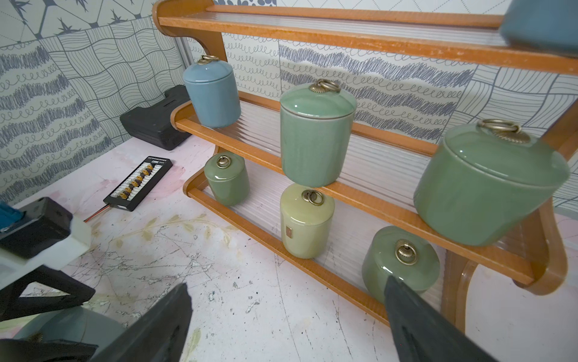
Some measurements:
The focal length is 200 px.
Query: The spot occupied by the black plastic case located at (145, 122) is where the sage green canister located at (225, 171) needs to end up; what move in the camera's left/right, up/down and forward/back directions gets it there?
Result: 27.7 cm left, then 12.8 cm up, then 19.6 cm forward
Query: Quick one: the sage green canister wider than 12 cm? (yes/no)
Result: no
